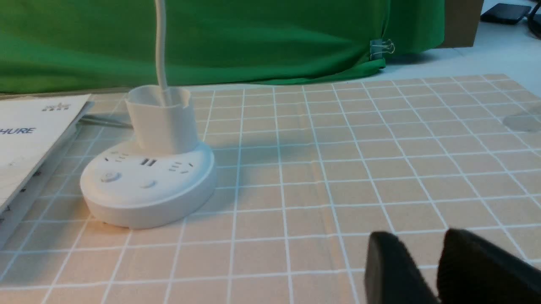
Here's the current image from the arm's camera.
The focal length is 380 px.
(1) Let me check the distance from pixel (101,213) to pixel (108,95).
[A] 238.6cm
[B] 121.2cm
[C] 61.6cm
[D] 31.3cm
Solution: D
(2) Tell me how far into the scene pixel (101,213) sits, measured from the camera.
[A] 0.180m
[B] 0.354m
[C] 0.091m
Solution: B
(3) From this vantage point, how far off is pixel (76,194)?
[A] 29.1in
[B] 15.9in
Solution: B
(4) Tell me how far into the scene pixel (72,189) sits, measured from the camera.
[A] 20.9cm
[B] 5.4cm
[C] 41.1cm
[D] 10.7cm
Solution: C
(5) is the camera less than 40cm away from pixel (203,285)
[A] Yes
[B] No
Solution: A
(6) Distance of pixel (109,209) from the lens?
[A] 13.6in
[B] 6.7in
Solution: A
